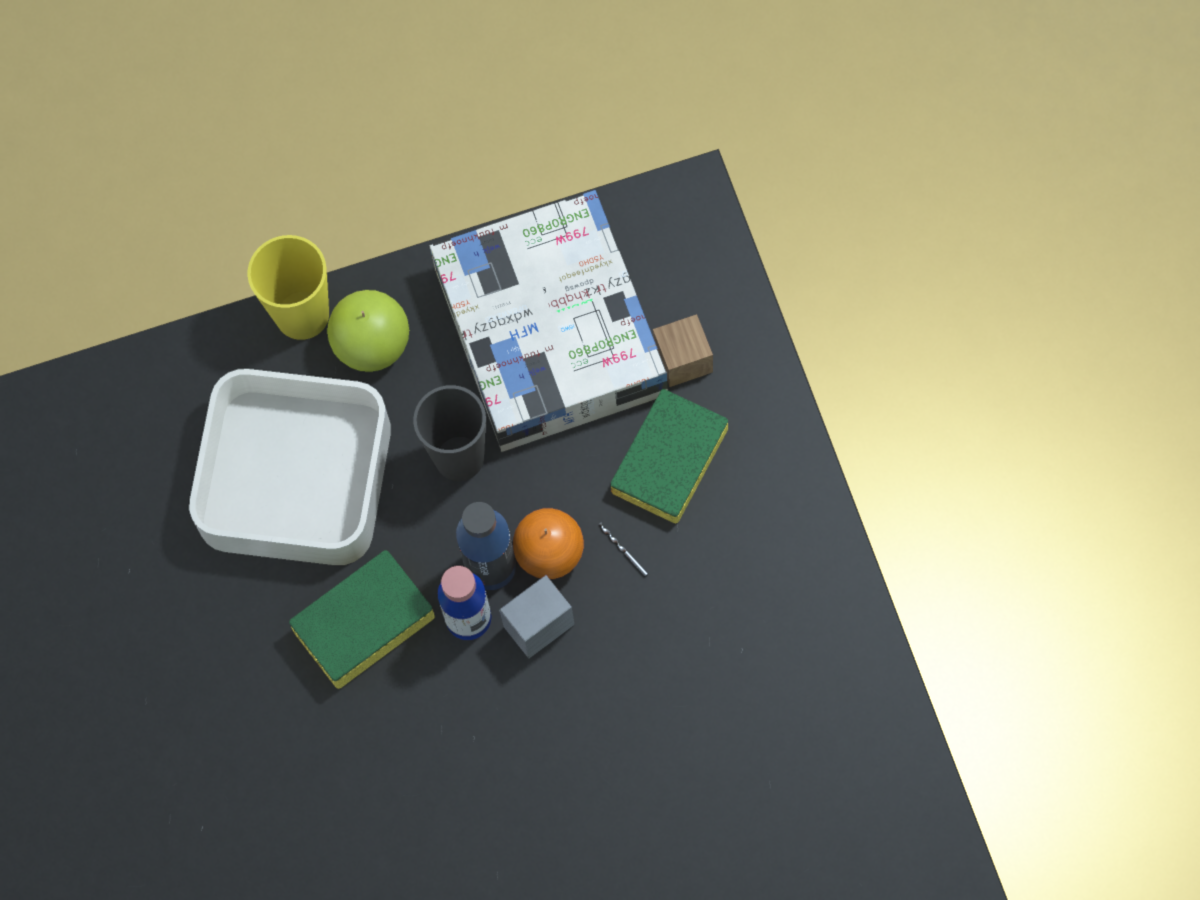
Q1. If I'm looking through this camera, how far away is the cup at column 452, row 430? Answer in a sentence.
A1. From where the picture was taken, the cup at column 452, row 430 is about 2.69 meters away.

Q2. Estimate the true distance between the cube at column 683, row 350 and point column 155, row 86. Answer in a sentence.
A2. Between the cube at column 683, row 350 and point column 155, row 86, the distance is 1.19 meters.

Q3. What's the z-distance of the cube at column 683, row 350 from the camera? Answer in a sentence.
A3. The depth at the cube at column 683, row 350 is 2.68 meters.

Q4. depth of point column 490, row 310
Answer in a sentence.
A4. In camera coordinates, point column 490, row 310 has a depth of 2.69 meters.

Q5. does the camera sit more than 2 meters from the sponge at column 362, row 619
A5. yes

